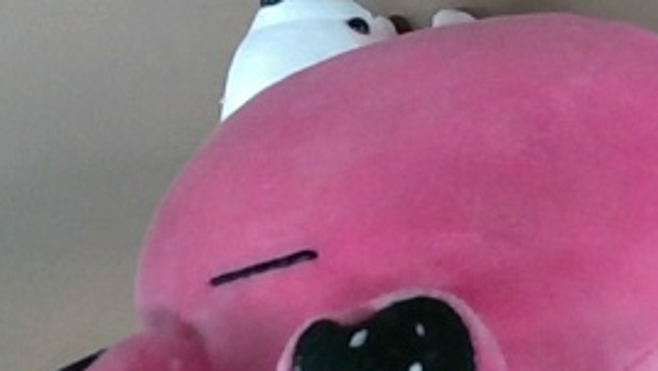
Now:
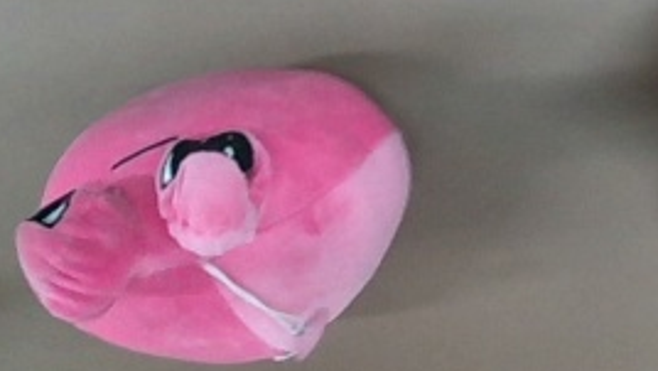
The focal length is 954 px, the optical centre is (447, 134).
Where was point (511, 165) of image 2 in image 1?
out of view
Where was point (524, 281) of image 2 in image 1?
out of view
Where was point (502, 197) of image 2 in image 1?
out of view
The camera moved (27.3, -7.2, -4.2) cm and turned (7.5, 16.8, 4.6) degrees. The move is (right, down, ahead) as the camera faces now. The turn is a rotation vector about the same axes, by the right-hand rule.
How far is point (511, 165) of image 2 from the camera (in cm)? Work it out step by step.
Same point in image 1: out of view, so can't triangulate
Depth ≈ 54.3 cm
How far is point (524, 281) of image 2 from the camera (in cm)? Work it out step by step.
Same point in image 1: out of view, so can't triangulate
Depth ≈ 55.6 cm
